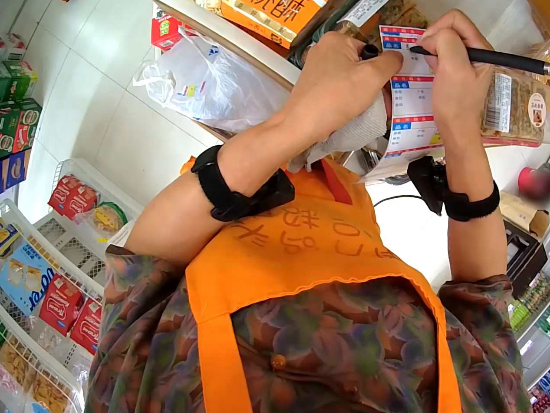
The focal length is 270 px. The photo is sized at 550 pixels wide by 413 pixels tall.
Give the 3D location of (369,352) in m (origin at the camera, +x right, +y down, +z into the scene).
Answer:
(0.059, 0.100, 0.153)

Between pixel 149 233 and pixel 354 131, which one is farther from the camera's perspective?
pixel 149 233

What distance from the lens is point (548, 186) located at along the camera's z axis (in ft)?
3.218

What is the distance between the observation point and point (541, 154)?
1.160 m

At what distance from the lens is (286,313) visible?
17.4 centimetres

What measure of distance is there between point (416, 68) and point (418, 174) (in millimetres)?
121

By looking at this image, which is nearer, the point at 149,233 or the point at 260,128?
the point at 260,128

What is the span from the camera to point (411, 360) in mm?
150

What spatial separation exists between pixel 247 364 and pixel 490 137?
37.1 cm

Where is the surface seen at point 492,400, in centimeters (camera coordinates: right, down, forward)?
(16.2, 16.2, 11.7)

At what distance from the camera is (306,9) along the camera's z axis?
213mm

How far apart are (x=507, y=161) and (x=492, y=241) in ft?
5.422

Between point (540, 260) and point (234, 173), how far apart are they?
1723mm

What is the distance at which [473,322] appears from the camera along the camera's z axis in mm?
203

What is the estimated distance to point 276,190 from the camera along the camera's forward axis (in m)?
0.257

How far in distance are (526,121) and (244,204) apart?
1.258 ft

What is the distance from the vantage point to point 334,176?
14.92 inches

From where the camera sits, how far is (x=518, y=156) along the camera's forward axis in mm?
1200

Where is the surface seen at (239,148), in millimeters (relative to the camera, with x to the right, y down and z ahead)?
(-28, -43, 196)

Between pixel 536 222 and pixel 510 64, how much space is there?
1696mm
